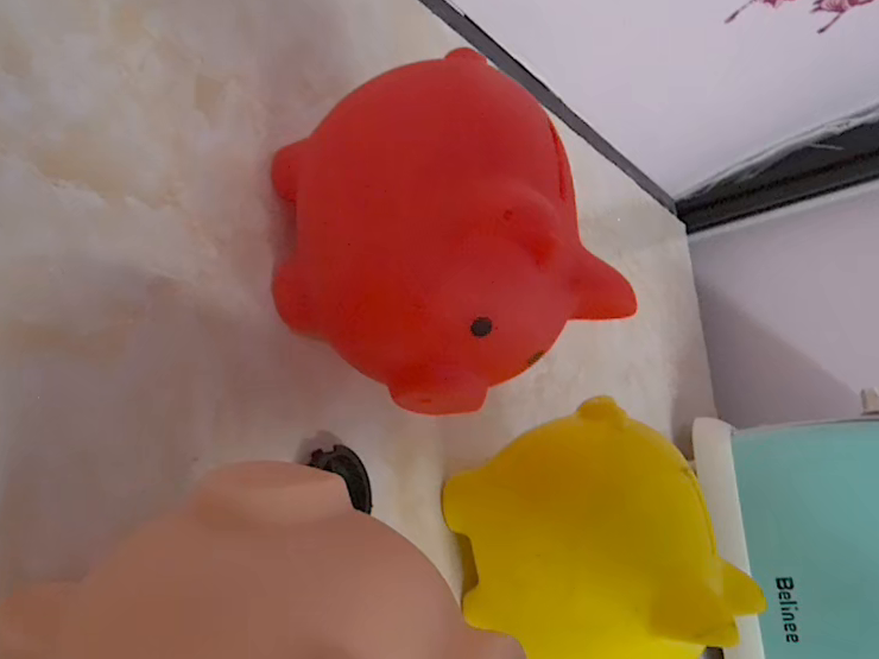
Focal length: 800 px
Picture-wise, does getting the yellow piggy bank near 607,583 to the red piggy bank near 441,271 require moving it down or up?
up
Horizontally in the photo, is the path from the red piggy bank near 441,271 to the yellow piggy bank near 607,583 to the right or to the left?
right
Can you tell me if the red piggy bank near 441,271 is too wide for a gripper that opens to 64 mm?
Yes.
